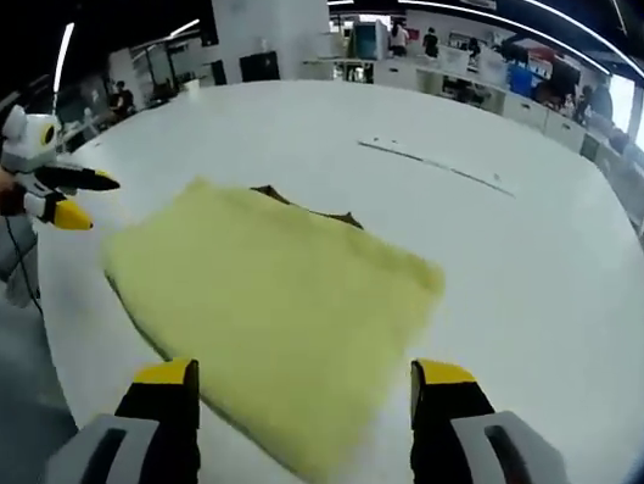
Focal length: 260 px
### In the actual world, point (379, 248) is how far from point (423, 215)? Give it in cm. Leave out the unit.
9.2

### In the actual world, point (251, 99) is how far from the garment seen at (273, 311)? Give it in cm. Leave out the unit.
85.6

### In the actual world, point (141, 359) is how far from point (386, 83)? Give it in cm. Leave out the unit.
243.4

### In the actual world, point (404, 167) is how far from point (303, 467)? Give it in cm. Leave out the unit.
39.0

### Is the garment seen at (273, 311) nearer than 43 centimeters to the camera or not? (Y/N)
Y

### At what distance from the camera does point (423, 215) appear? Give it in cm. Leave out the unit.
29.2

